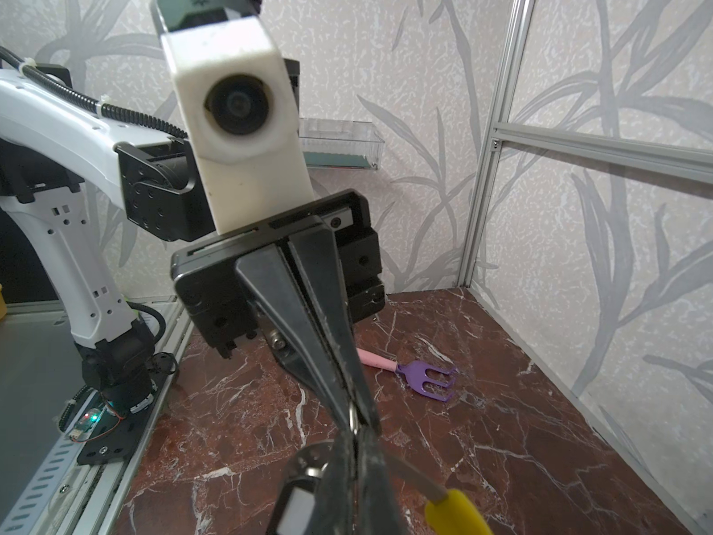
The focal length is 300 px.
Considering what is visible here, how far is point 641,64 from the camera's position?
1.470 ft

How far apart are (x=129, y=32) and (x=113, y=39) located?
0.034 m

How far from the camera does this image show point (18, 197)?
1.016ft

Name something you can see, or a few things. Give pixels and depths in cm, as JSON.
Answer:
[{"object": "pink handle", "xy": [378, 360], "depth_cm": 58.8}]

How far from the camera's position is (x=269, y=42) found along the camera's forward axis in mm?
93

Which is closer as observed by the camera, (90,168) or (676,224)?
(90,168)

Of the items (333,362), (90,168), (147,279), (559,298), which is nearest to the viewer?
(333,362)

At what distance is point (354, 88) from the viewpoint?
2.165 ft

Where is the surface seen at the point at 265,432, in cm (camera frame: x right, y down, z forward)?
(-14.4, 24.5, 47.1)

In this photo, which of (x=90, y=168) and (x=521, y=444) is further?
(x=521, y=444)

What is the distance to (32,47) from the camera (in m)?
0.540

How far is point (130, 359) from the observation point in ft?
1.435

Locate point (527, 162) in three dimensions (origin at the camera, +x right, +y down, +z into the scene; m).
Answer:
(0.373, -0.214, 0.666)

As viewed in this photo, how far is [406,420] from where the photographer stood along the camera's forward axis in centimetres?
49.8

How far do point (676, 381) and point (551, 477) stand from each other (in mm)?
214

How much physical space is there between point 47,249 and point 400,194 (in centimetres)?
66.2

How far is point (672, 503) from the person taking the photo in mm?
421

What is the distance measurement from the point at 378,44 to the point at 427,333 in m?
0.591
